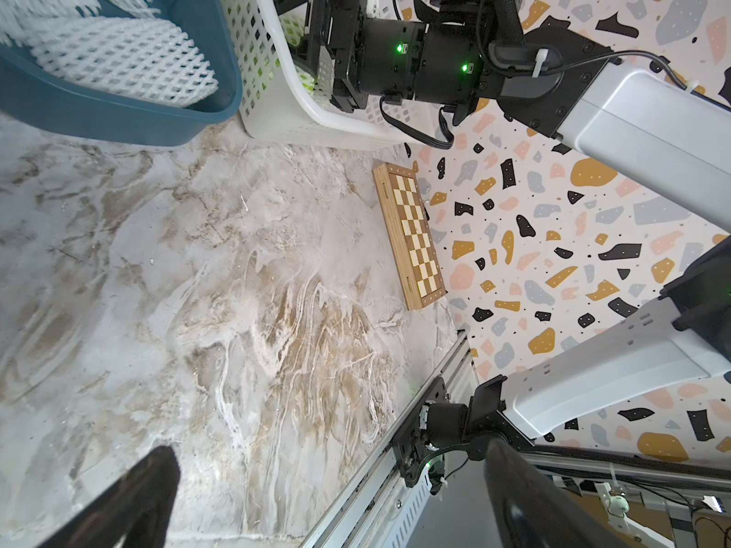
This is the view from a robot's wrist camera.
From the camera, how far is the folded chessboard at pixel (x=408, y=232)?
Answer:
54.2 centimetres
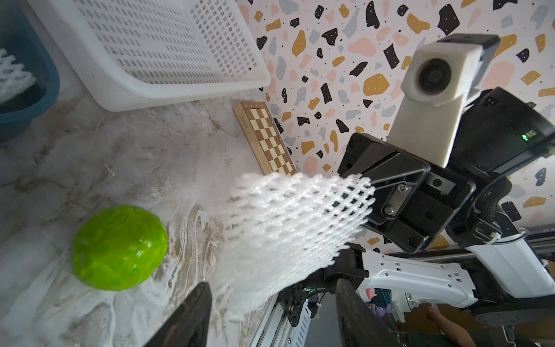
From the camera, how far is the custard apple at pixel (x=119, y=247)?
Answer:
16.1 centimetres
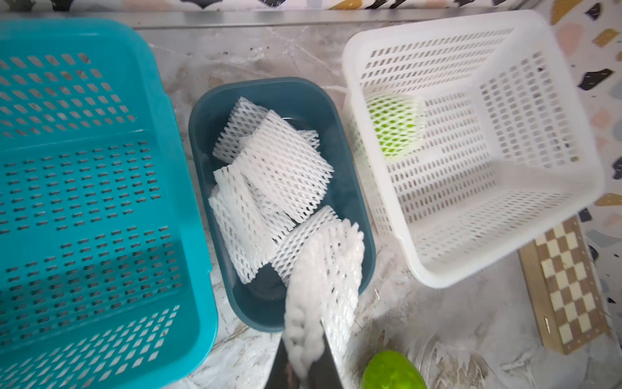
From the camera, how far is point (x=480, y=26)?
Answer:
28.6 centimetres
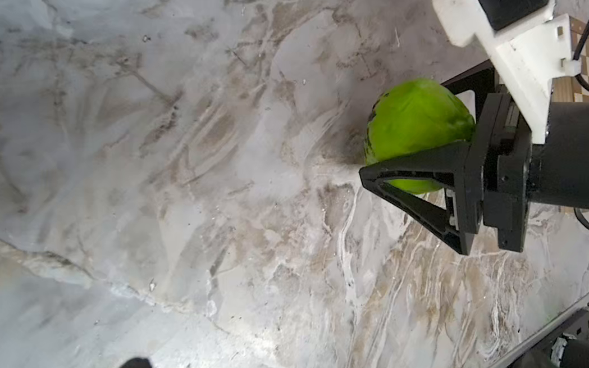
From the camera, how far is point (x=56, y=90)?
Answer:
19.2 centimetres
